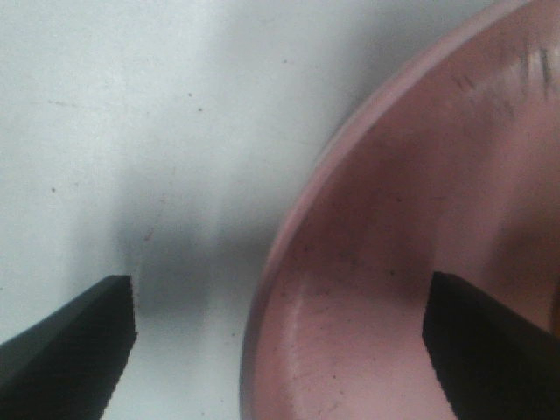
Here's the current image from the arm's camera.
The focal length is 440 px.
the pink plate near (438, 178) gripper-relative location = right 4.6 cm, then up 3.1 cm, then forward 1.6 cm
